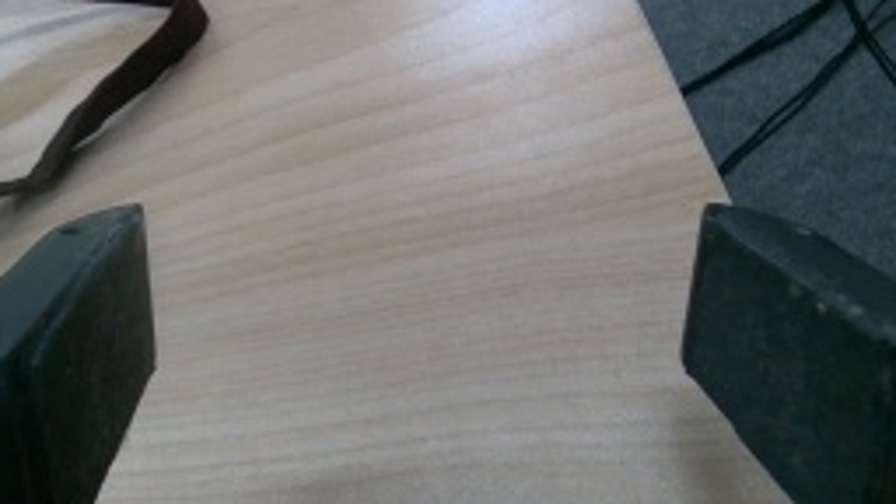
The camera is 11.5 centimetres above the tabletop.
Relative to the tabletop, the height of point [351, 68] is 0.0 centimetres.
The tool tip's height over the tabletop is 2.5 centimetres.
